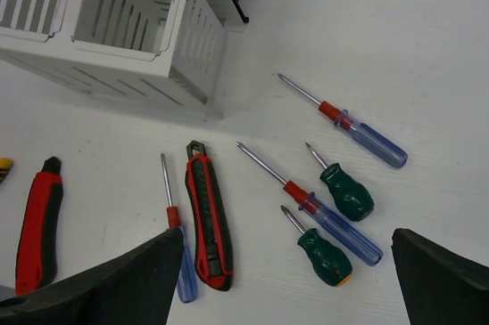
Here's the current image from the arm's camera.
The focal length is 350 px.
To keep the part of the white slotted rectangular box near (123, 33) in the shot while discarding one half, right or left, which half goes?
Right.
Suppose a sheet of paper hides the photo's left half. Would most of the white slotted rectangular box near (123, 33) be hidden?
Yes.
